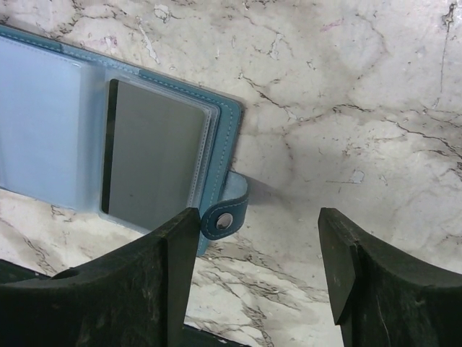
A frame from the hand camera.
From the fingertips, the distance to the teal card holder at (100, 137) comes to 0.101 m.
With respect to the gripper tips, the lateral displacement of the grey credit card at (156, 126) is 0.055 m to the left.
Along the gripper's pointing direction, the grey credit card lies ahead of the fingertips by 0.045 m.
